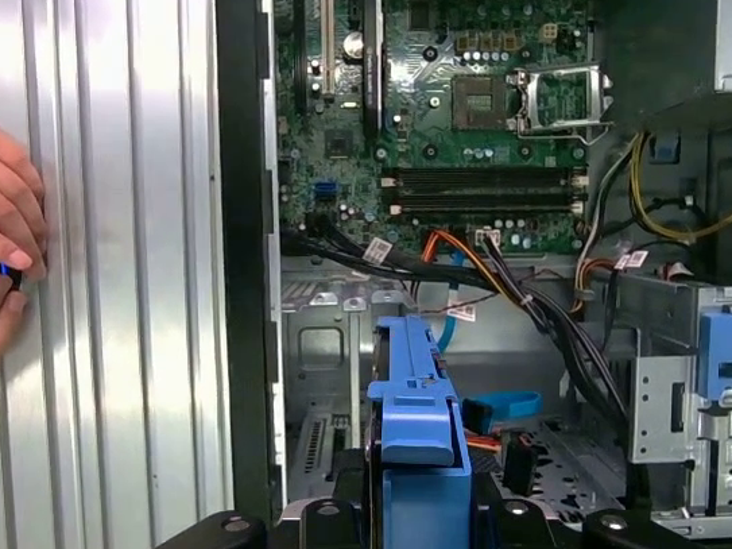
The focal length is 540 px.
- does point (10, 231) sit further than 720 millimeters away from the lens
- no
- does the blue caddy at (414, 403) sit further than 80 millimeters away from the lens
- yes
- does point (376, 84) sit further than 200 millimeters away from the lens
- yes
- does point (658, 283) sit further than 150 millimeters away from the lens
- yes
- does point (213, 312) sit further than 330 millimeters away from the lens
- yes
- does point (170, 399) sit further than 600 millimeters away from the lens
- no
